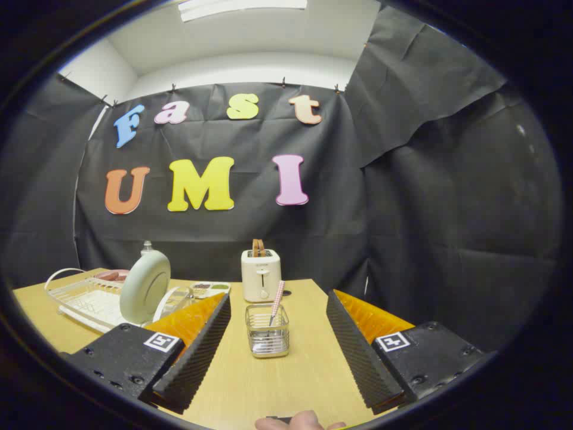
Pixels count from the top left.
Guess how far the small tray seen at (210, 289) is from the lens. Give it in millimetres. It's 623 mm away.
What's the z-distance of the spot at pixel (311, 248) from the camera (millimetres)? Approximately 949 mm.
Find the real distance, not the image one, between the small tray seen at (210, 289) and the white toaster seen at (261, 275). Give it in millimetres. I get 245 mm.
The white toaster seen at (261, 275) is less than 400 mm from camera, true? Write 1 for yes and 0 for no. 0
Which sits further from the lens, the spot at pixel (220, 237) or the spot at pixel (267, 295)? The spot at pixel (220, 237) is farther.
For this image, determine the depth of the spot at pixel (317, 208). Give it in millimetres. 979 mm or so.
please estimate depth for the spot at pixel (280, 361)
Give it in millimetres. Roughly 240 mm from the viewpoint.
